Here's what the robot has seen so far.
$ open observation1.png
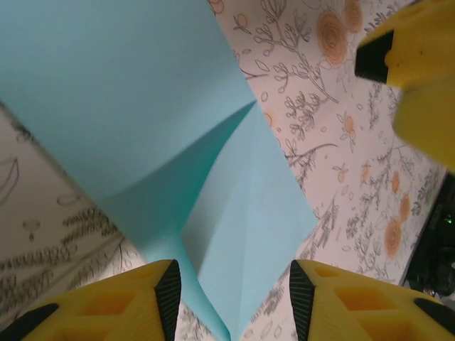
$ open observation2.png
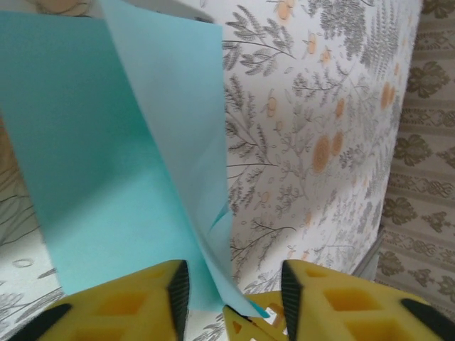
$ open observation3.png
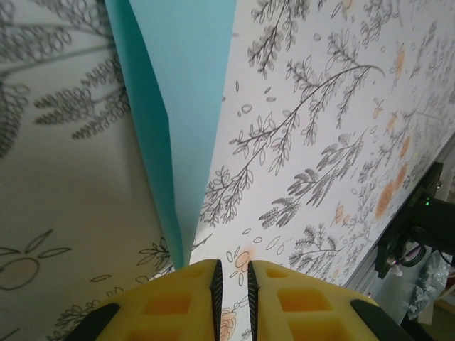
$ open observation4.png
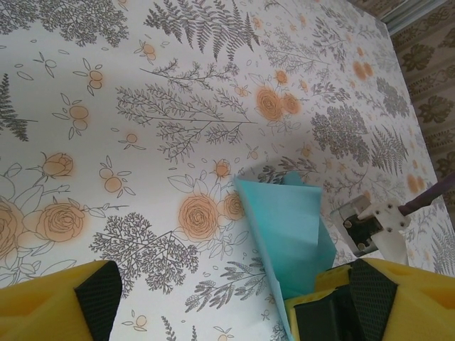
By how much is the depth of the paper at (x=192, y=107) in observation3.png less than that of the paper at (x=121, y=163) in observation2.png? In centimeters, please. 4.0
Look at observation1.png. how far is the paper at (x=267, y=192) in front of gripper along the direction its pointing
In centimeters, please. 7.1
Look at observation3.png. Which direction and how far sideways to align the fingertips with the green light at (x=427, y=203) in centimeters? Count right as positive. 25.1
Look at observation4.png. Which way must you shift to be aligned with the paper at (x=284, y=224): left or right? right
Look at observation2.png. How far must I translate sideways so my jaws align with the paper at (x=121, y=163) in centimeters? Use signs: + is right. -4.8
